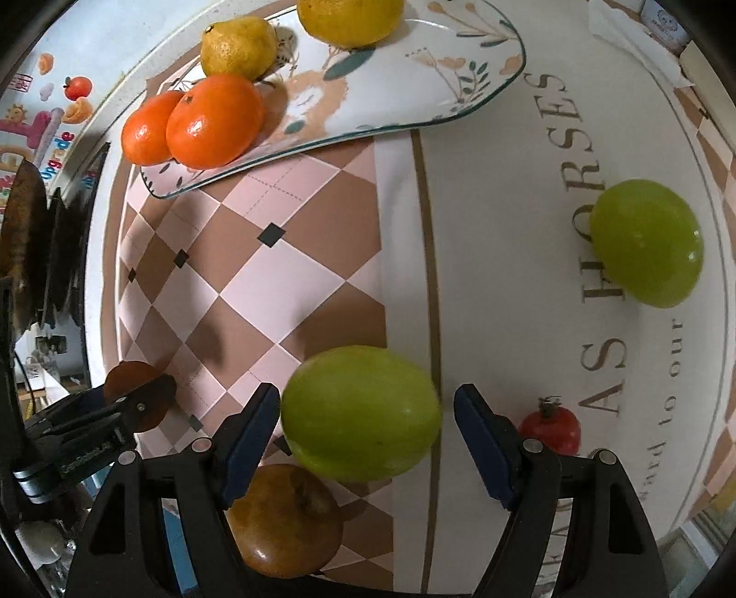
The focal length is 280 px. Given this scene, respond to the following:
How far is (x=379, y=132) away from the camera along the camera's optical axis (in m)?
0.10

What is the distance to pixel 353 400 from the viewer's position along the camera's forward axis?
0.09 m

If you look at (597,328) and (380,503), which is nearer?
(597,328)

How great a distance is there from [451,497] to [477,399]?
7.3 centimetres

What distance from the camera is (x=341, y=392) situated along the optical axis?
8.9 centimetres

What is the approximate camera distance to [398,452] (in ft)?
0.28

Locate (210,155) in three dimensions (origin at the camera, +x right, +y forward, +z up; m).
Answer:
(-0.083, 0.118, 0.084)

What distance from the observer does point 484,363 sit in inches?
4.68

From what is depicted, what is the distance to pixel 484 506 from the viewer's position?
0.12 metres

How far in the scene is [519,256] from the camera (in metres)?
0.11

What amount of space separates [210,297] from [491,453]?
0.17 m

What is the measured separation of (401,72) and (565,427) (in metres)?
0.20

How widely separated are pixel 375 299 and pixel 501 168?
9.0 centimetres

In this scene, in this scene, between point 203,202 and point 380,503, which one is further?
point 203,202

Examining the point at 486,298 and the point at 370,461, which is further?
the point at 486,298

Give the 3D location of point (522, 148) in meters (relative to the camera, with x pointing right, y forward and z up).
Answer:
(0.079, 0.110, 0.083)

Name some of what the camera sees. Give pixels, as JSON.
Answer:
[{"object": "pale wall", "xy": [55, 92]}]

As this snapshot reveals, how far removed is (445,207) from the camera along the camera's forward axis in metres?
0.12
